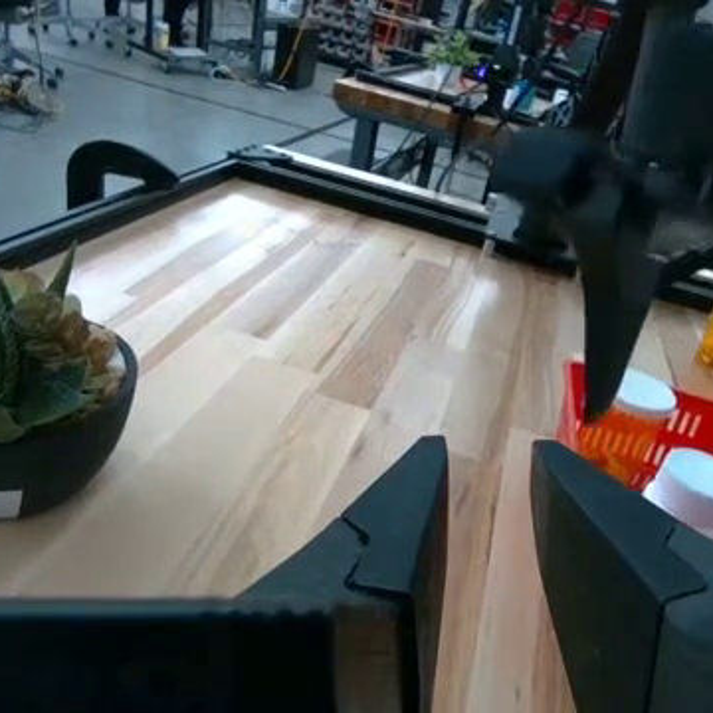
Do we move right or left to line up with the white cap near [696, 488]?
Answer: right
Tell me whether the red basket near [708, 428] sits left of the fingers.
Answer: No.
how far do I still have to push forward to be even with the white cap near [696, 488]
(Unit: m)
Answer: 0.151
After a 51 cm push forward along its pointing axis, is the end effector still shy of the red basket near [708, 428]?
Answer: No.
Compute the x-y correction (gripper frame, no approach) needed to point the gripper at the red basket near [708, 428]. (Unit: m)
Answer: right: 0.156 and down: 0.118
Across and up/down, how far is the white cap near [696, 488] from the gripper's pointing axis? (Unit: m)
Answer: right: 0.103 and down: 0.093
